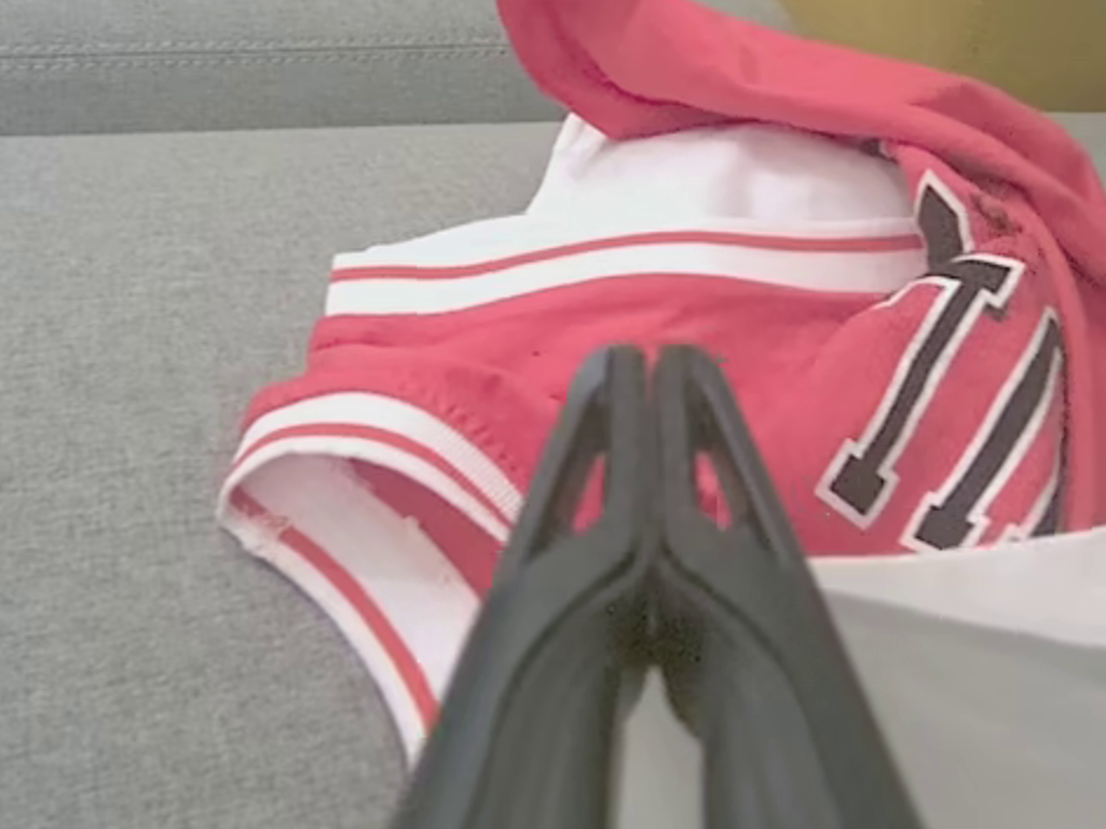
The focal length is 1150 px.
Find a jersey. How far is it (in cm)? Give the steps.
Location: (814, 211)
Edge pixels: (247, 425), (1088, 162)
Size in the image = √((1088 − 247)² + (425 − 162)²) = 881 px
True size ≈ 20.2 cm
Distance from the camera = focal length × true size ÷ size in the image = 1150 × 20.2 ÷ 881 = 26.4 cm
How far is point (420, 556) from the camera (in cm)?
21.5
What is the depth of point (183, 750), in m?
0.186
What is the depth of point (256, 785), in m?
0.183
